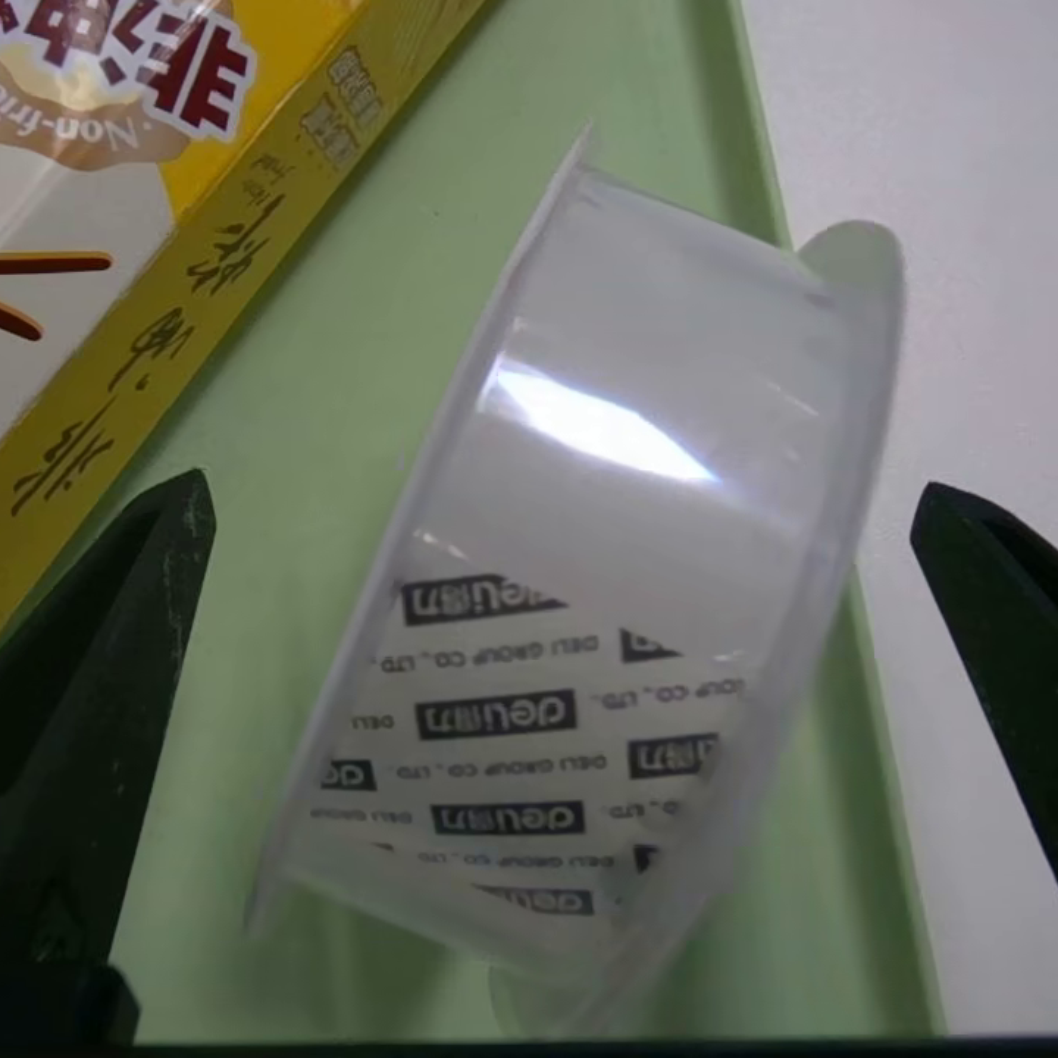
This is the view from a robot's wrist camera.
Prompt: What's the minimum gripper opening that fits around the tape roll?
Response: 3.6 centimetres

